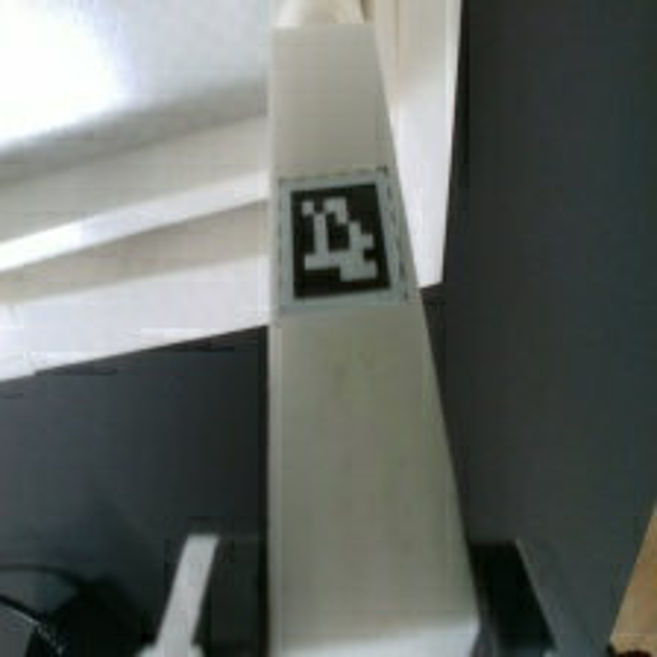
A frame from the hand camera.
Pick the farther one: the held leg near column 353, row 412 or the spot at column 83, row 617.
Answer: the spot at column 83, row 617
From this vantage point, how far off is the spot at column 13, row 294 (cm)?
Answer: approx. 18.3 cm
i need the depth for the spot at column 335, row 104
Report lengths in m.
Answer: approx. 0.107 m
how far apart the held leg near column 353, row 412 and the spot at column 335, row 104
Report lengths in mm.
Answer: approx. 46 mm
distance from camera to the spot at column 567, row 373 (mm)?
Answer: approx. 269 mm
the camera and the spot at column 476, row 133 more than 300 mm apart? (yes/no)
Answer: no
